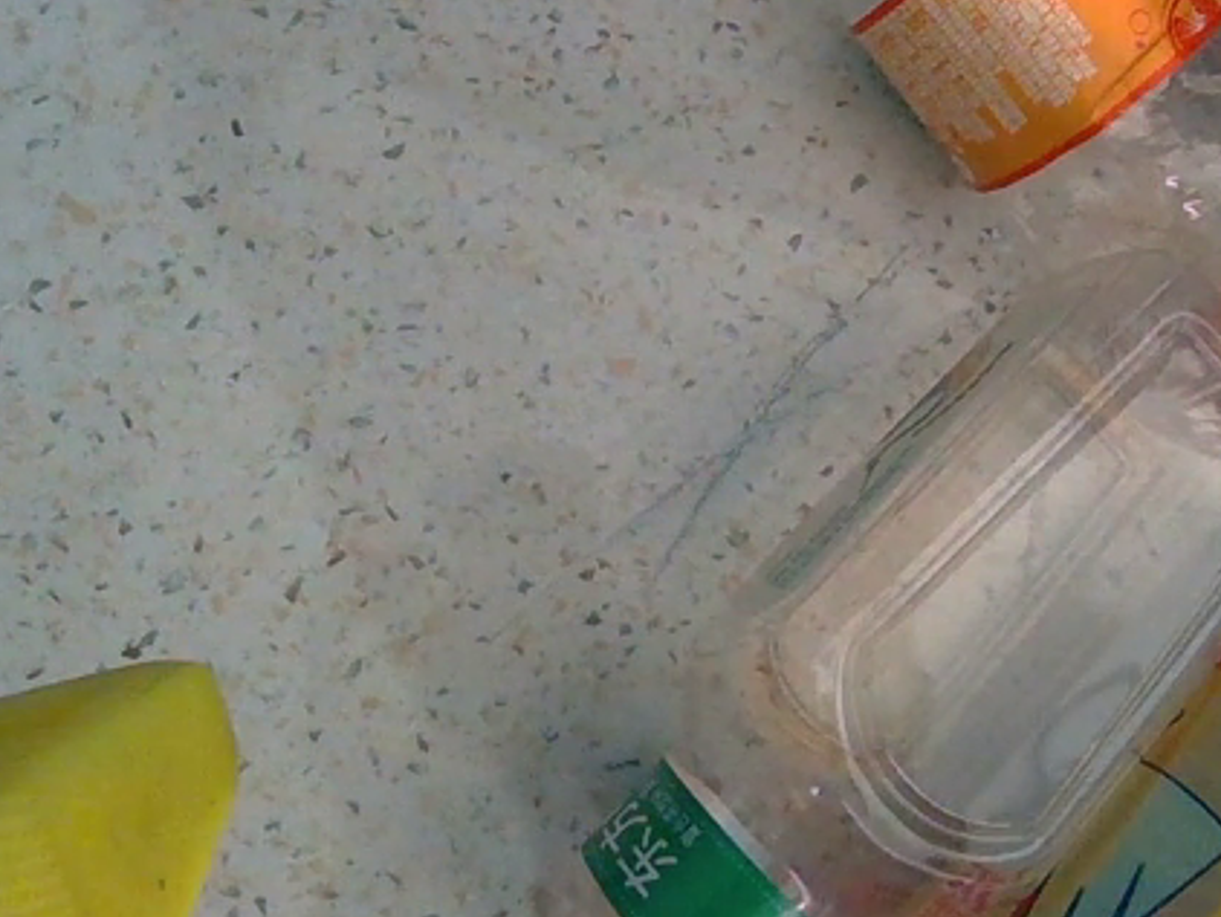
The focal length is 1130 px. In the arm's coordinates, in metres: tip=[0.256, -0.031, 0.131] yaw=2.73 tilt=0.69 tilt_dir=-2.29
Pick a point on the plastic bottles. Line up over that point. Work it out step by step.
Plastic bottles: pixel (1054, 577)
Where the gripper would land: (626, 613)
Error right in the picture ~ 0.060 m
Error up in the picture ~ 0.009 m
Picture right, in the arm's axes = (cos(yaw), sin(yaw)) = (cos(2.73), sin(2.73)) = (-0.916, 0.400)
Picture up, in the arm's axes = (-sin(yaw), cos(yaw)) = (-0.400, -0.916)
Move = error right * picture right + error up * picture up = 0.060 * (-0.916, 0.400) + 0.009 * (-0.400, -0.916) = (-0.059, 0.016) m
Goal = tip + move = (0.256, -0.031) + (-0.059, 0.016) = (0.197, -0.015) m
Distance to move = sqrt((-0.059)**2 + 0.016**2) = 0.061 m
Already lined up (within 0.02 m)? 0.061 >= 0.02, so no
